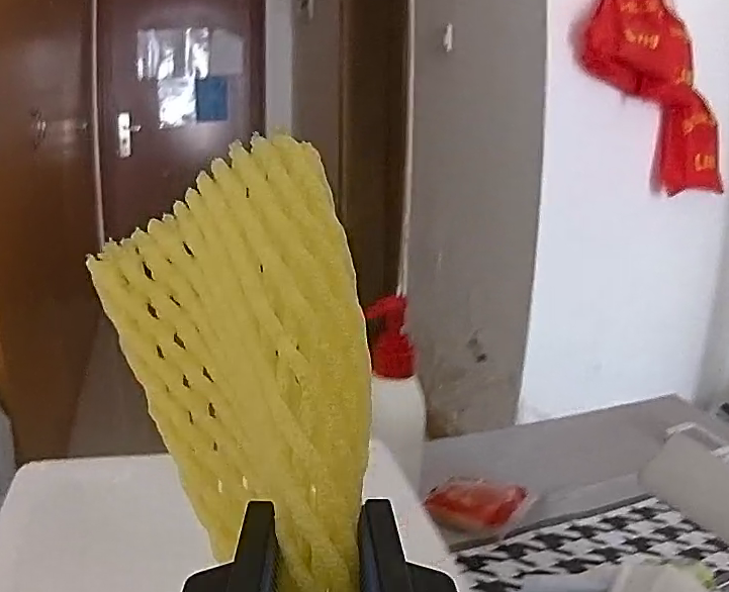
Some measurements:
Next: the surface at [723, 477] or the surface at [575, 358], which is closer to the camera?
=> The surface at [723, 477].
What's the depth to the surface at [44, 199]? Write numbers in words.
=> One hundred eighty-five centimetres.
Depth to the surface at [400, 257], please. Write numbers in words.
=> Two hundred twenty-seven centimetres.
Determine whether the surface at [603, 109] is positioned farther from the camera than the surface at [650, 330]. True or false?
=> False.
The surface at [657, 52] — depth? Write numbers in words.
=> One hundred twenty-nine centimetres.
